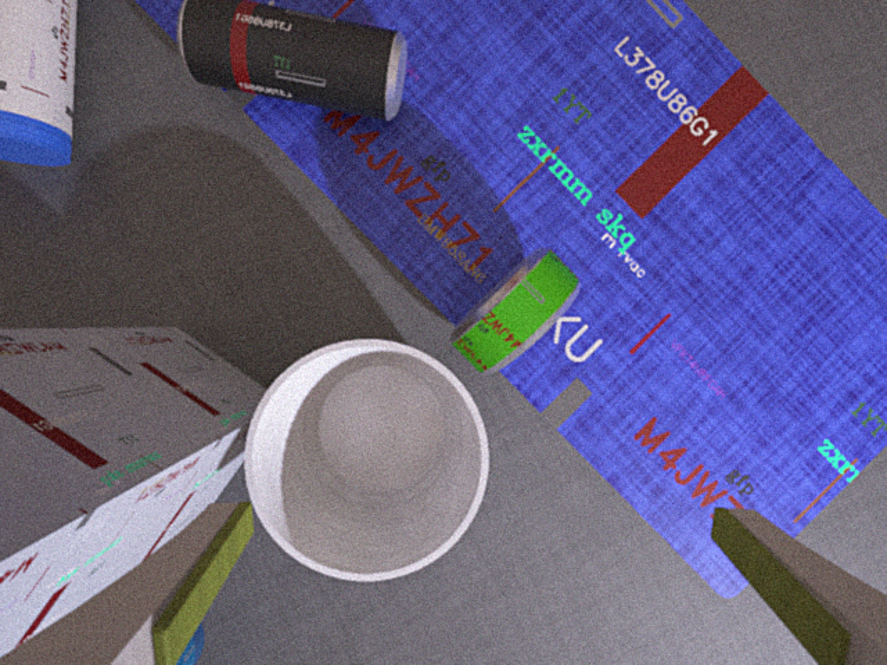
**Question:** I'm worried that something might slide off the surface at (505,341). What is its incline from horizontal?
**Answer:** Roughly 29°

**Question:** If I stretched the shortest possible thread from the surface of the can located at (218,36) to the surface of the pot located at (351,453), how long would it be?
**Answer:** Roughly 15 centimeters

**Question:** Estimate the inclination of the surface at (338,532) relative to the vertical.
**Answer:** Roughly 10°

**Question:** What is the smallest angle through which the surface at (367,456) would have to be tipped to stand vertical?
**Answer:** Roughly 90°

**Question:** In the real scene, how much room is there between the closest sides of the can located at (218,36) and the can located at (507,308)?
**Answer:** Roughly 13 centimeters

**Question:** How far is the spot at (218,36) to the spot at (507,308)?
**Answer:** Roughly 24 centimeters

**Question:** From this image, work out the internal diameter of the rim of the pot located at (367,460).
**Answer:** Roughly 12 centimeters

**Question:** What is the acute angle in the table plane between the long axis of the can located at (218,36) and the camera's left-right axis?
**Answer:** Roughly 10°

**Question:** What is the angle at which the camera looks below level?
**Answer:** Roughly 88°

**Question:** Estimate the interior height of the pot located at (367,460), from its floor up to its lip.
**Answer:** Roughly 9 centimeters

